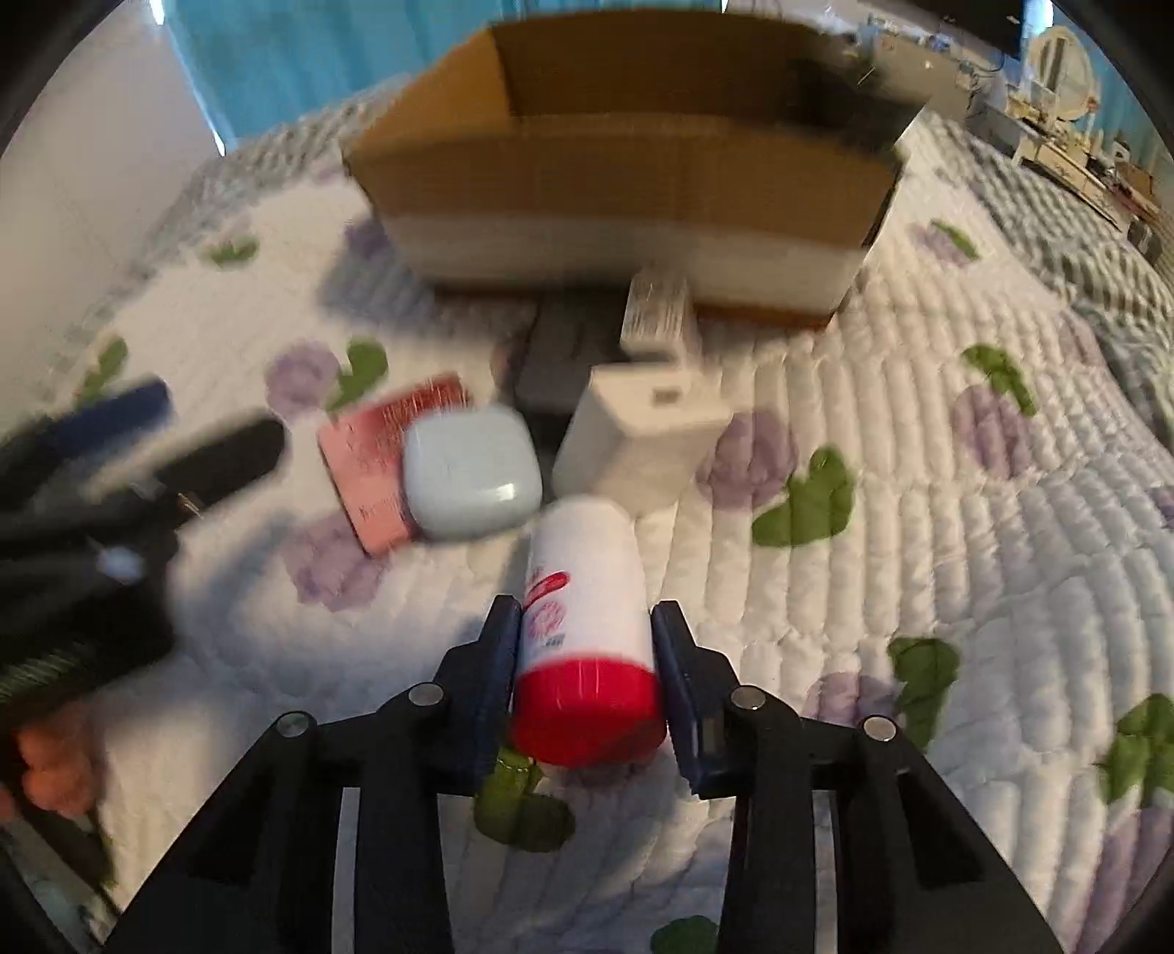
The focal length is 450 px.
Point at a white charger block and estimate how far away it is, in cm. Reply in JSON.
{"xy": [646, 425], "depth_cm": 13.2}
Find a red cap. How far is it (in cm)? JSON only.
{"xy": [580, 713], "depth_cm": 8.3}
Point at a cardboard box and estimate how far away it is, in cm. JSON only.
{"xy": [580, 147], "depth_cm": 11.7}
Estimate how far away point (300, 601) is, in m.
0.144
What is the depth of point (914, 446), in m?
0.148
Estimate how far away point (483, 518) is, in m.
0.153
